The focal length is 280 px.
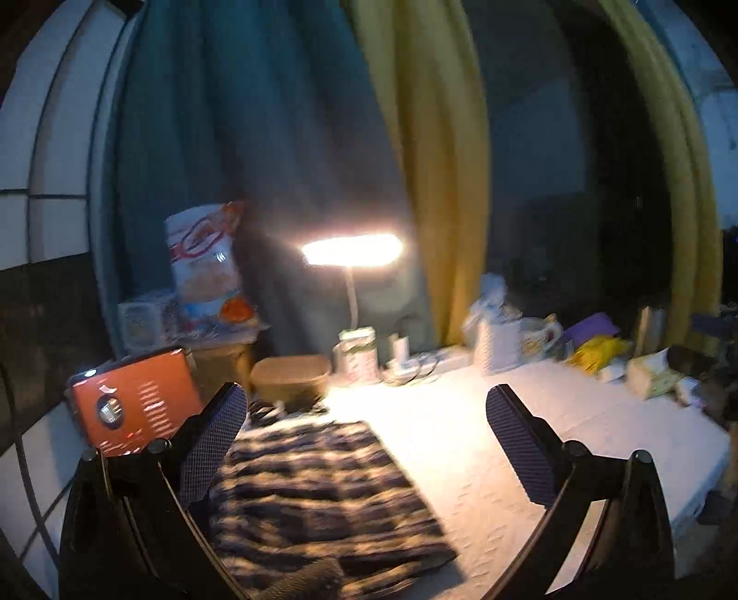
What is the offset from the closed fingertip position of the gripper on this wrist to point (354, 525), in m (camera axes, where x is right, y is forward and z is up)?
(-0.011, 0.103, -0.199)

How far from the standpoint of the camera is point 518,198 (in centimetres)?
76.2

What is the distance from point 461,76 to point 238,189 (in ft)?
1.729

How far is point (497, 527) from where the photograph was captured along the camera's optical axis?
0.721 ft

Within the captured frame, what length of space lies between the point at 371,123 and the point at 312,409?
0.538 m

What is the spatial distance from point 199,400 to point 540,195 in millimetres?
1085

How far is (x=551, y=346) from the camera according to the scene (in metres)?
0.571

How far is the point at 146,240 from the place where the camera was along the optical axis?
0.515 m

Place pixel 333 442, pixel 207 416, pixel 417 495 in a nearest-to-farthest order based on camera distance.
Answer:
1. pixel 207 416
2. pixel 417 495
3. pixel 333 442

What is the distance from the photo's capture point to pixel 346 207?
512 mm

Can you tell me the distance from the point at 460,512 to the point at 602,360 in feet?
1.438

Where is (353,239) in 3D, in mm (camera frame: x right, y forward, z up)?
(-19, 466, 109)

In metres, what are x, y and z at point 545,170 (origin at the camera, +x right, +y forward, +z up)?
(0.641, 0.771, 0.474)

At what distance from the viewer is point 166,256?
538 millimetres

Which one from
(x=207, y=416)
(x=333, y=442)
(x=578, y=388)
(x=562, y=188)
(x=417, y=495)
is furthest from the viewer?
(x=562, y=188)

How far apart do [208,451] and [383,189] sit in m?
0.495

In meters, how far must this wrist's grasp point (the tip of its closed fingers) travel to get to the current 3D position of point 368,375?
0.469

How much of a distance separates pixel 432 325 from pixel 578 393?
36.1 cm

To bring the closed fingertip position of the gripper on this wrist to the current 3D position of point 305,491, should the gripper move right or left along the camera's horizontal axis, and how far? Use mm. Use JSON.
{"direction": "left", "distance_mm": 66}

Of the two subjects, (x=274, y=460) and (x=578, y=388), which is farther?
(x=578, y=388)

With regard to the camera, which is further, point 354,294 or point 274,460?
point 354,294

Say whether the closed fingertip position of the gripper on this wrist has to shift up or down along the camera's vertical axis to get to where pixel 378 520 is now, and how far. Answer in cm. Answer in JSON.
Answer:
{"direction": "down", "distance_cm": 19.9}

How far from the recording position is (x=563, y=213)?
0.767m

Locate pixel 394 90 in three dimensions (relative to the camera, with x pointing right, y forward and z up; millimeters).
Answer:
(58, 439, 420)

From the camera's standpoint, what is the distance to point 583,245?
0.782m

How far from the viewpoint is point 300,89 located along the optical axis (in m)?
0.440

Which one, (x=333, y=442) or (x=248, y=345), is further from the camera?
(x=248, y=345)
